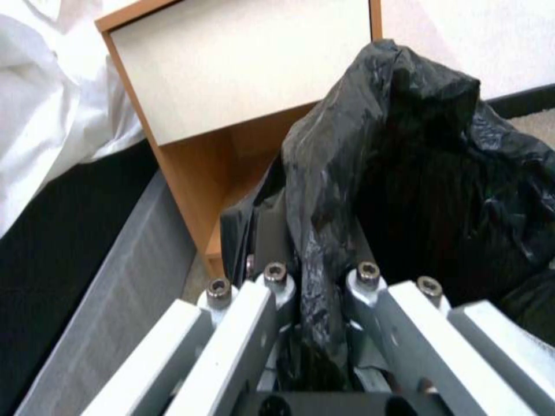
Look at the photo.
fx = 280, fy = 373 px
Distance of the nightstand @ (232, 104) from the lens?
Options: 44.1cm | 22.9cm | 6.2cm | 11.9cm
44.1cm
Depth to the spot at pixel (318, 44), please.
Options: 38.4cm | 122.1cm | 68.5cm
38.4cm
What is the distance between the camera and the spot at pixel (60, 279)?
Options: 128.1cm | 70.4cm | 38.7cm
38.7cm
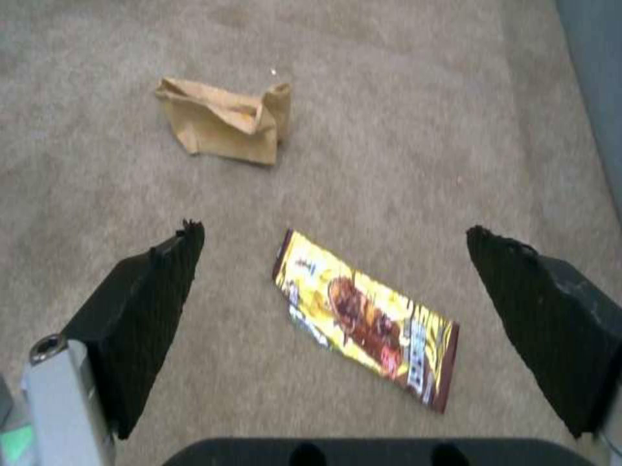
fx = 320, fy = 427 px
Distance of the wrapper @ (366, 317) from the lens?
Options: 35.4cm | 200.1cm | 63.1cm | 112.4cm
35.4cm
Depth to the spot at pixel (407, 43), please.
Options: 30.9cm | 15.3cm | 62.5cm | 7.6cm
62.5cm
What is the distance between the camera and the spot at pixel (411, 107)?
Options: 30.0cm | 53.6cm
53.6cm
